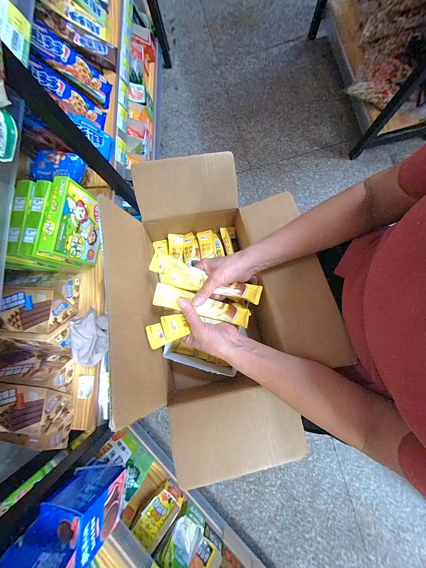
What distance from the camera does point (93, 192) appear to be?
0.60m

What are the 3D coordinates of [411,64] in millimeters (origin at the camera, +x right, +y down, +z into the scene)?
(798, -882, 816)

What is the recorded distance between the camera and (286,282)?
1.230 feet

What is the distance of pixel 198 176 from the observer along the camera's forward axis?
0.40 meters

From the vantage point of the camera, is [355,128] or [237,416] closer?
[237,416]

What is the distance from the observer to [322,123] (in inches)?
38.50

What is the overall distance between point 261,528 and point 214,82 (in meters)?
1.99

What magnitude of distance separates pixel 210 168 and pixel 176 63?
115.5cm

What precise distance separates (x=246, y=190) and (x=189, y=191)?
63.3cm

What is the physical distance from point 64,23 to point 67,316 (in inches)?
31.16

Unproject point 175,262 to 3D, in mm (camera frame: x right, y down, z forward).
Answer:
(-63, -36, 340)

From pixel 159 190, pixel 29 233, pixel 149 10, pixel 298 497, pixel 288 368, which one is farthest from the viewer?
pixel 149 10

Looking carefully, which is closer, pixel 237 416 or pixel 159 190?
pixel 237 416

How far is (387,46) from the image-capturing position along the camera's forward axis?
32.64 inches

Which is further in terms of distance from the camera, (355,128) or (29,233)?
(355,128)

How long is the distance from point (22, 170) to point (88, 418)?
74.9 cm

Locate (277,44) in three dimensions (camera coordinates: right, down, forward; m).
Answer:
(0.329, -1.229, 1.042)

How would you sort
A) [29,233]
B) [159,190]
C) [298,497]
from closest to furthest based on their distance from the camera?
[159,190]
[29,233]
[298,497]

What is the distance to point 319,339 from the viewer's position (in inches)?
13.44

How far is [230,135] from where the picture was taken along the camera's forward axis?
1007mm

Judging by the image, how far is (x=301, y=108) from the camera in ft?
3.31

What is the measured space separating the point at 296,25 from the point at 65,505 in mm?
1953

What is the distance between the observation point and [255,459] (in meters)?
0.29
